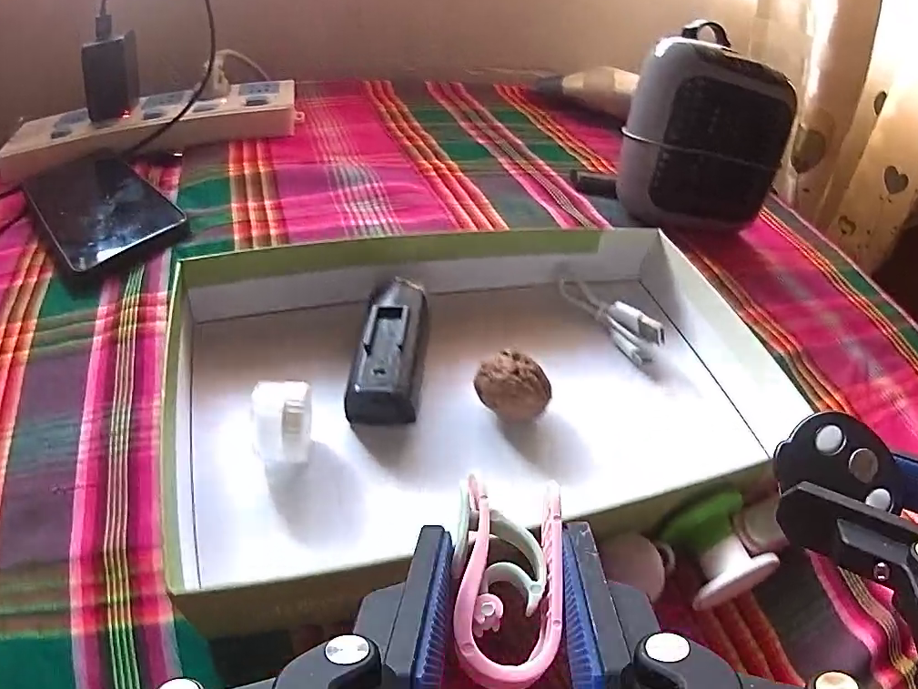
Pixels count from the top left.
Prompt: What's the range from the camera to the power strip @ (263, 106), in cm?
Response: 34.9 cm or so.

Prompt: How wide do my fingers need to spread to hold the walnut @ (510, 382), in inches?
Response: About 1.1 in.

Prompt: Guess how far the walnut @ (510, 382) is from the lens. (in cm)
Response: The walnut @ (510, 382) sits about 20.6 cm away.

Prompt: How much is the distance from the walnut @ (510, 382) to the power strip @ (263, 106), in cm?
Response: About 31.1 cm apart.

